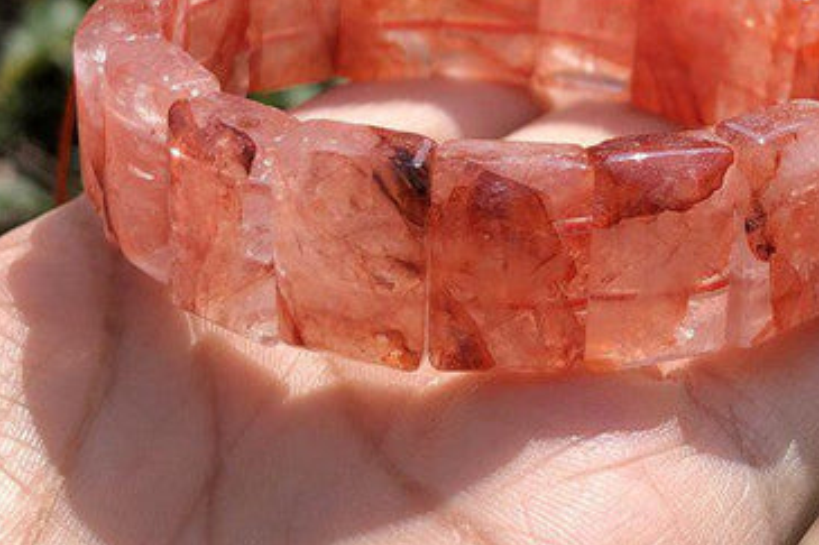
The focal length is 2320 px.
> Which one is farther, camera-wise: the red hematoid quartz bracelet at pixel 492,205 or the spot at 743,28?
the spot at 743,28
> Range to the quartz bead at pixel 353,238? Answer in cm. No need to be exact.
roughly 18 centimeters
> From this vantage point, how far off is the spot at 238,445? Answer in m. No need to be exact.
roughly 0.18 meters
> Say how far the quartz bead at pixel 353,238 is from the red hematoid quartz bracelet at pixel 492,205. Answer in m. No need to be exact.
roughly 0.01 meters
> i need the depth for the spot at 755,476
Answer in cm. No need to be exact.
roughly 17 centimeters
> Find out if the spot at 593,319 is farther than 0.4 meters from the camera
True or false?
false
